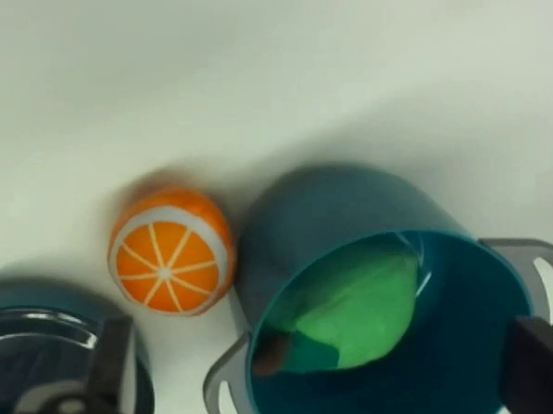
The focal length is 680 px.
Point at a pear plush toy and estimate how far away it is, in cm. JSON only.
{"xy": [365, 305], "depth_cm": 28.0}
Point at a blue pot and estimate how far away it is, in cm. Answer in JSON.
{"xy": [337, 199], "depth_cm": 27.9}
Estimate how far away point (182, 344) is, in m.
0.35
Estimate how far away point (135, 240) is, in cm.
28.1
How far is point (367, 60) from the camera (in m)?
0.29
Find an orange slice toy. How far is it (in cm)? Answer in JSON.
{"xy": [170, 264], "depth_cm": 27.7}
